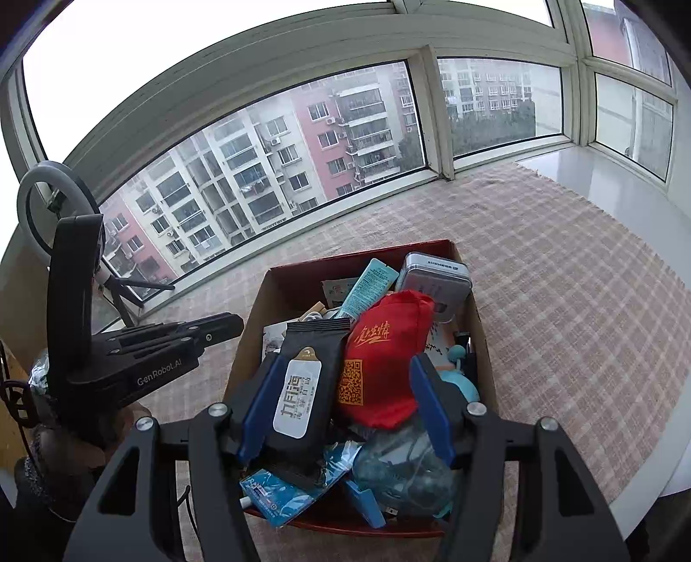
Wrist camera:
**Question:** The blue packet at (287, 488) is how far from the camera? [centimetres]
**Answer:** I'd estimate 16.2 cm.

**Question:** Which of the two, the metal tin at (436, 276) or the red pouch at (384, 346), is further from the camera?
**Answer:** The metal tin is deeper.

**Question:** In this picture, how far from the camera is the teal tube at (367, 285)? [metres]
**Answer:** Looks like 0.295 m.

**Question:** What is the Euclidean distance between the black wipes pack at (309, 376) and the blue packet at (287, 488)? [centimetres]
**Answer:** Around 9.9 cm, point to point.

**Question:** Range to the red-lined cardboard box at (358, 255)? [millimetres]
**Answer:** 330 mm or so.

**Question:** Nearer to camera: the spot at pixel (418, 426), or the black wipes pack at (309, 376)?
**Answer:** The spot at pixel (418, 426), I think.

